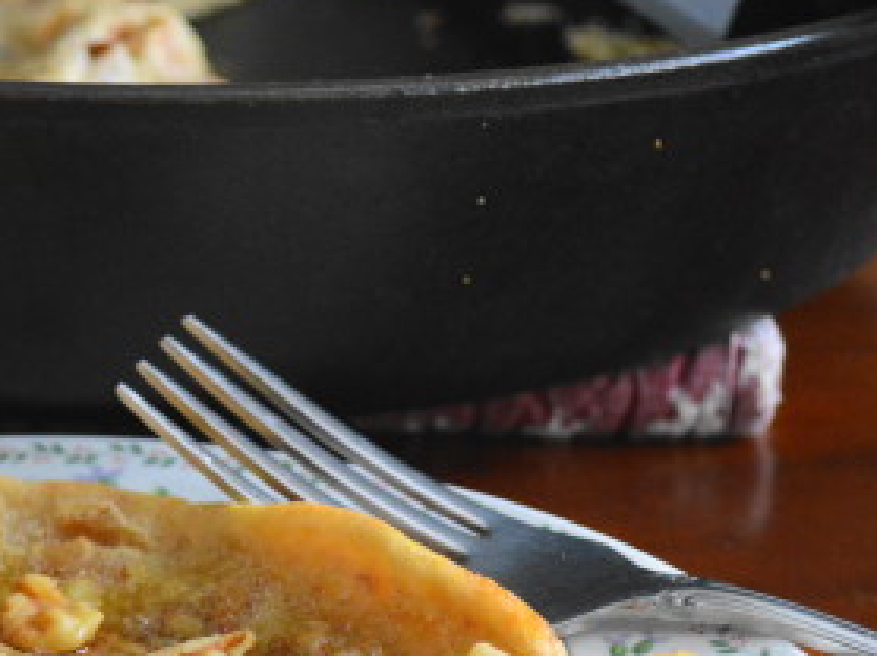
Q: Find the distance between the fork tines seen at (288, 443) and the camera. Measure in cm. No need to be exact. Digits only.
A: 49
